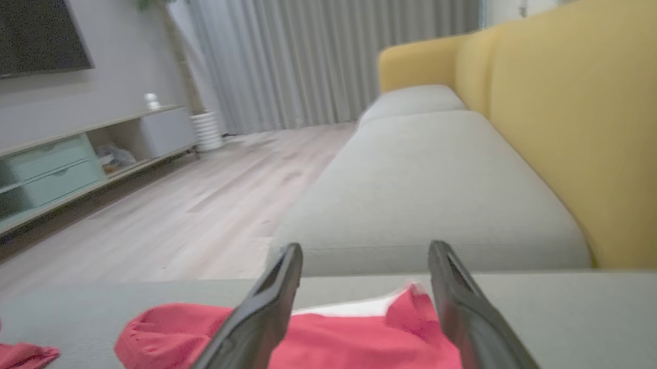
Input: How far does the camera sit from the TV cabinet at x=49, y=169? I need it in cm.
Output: 189 cm.
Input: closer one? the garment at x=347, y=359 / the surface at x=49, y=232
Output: The garment at x=347, y=359.
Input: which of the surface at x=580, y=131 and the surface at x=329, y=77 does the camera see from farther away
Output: The surface at x=329, y=77.
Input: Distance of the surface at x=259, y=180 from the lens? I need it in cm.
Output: 213 cm.
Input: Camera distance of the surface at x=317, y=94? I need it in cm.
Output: 363 cm.
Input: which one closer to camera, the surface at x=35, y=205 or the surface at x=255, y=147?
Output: The surface at x=35, y=205.
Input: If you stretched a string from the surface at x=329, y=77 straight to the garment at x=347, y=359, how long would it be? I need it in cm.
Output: 355 cm.
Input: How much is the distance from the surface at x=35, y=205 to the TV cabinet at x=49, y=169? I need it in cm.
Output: 22 cm.
